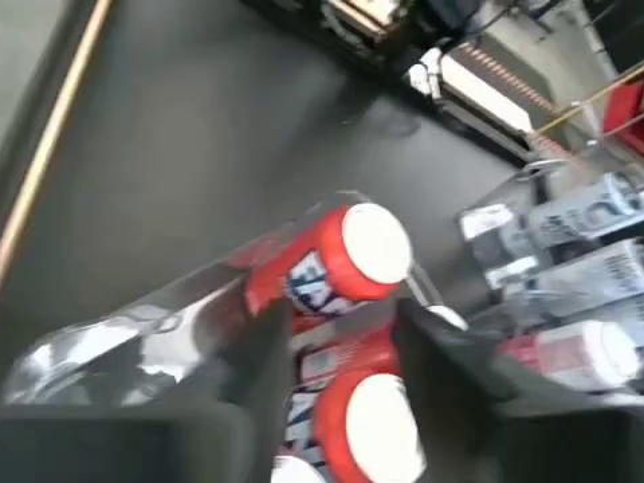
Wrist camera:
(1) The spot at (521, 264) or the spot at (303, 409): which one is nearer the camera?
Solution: spot at (303, 409)
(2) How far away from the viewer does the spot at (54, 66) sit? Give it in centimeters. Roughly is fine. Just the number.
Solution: 33
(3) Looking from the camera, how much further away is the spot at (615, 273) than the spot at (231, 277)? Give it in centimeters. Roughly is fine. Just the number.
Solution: 12
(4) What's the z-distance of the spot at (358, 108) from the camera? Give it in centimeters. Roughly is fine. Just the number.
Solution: 57
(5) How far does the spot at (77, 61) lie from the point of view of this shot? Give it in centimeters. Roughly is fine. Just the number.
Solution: 34
